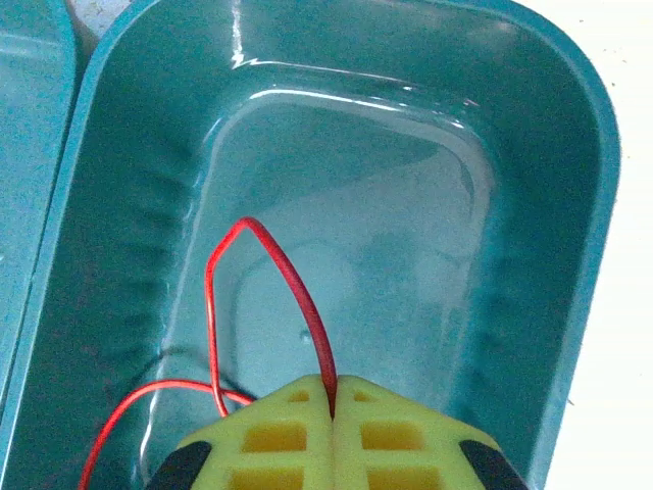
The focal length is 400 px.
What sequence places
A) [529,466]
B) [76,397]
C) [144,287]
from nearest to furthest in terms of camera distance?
[529,466] → [76,397] → [144,287]

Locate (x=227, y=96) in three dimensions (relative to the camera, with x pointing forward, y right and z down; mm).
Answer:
(178, -45, -68)

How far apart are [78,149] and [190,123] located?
0.180 ft

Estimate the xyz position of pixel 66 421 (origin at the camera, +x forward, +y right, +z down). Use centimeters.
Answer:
(15.0, -9.9, 6.5)

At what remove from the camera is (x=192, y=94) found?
16.5 centimetres

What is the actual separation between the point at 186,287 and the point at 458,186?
13.2 cm

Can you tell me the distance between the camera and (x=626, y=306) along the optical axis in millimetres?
163

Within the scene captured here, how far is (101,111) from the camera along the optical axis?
0.434 ft

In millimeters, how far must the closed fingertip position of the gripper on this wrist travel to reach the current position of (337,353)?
85

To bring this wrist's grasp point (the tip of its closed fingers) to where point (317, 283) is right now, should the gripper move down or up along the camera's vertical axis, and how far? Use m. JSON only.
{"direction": "up", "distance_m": 0.019}

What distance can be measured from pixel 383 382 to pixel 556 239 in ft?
0.303

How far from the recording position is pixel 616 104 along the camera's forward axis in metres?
0.166

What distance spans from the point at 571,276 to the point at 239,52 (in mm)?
142

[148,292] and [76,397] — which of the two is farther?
[148,292]

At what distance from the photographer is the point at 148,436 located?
188 millimetres

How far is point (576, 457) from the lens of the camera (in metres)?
0.165

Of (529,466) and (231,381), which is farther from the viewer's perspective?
(231,381)

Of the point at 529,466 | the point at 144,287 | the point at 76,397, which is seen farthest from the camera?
the point at 144,287

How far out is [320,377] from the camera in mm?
89

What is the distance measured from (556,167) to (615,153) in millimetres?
22

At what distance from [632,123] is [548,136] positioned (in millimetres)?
68

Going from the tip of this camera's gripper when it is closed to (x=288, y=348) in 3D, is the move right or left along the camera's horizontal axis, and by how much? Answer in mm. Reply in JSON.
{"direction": "left", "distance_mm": 19}

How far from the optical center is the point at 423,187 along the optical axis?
0.173m

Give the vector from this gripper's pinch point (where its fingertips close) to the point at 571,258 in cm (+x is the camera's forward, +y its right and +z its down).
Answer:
(1.9, 6.8, -3.2)

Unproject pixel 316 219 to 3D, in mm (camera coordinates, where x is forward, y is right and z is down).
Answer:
(180, -5, -13)

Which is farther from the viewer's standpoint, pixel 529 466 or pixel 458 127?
pixel 458 127

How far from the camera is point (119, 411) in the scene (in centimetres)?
17.4
